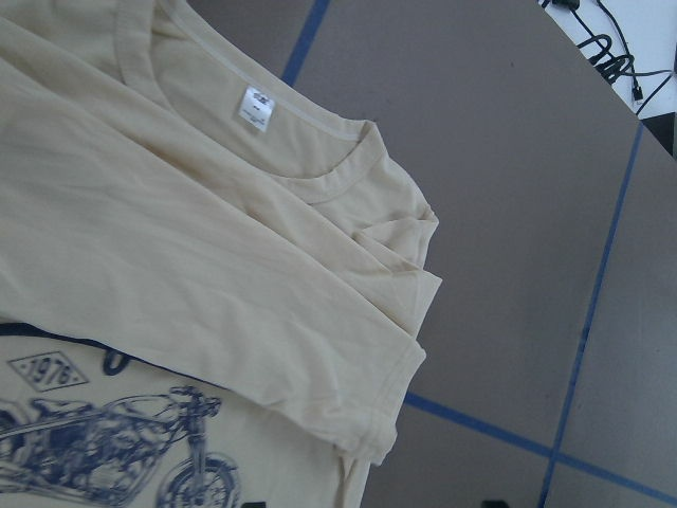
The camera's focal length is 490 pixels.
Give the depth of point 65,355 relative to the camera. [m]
Its depth is about 0.266 metres.
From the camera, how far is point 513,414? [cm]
Approximately 46.1 centimetres.
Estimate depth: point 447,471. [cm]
Estimated at 41.6 centimetres.
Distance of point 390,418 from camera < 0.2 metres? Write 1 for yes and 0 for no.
0
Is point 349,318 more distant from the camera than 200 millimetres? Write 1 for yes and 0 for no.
1
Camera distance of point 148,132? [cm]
28.6 centimetres or so.
